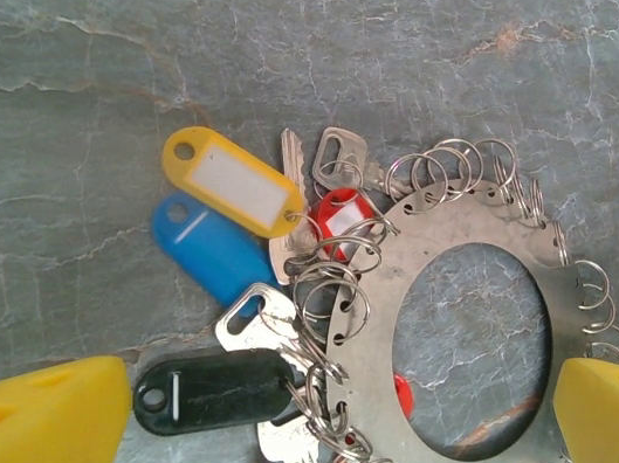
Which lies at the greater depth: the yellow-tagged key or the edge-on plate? The edge-on plate.
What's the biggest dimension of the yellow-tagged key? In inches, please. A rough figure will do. 2 in.
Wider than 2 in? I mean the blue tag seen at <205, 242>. Nope.
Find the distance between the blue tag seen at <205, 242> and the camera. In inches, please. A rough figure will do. 6 in.
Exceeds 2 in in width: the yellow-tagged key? Nope.
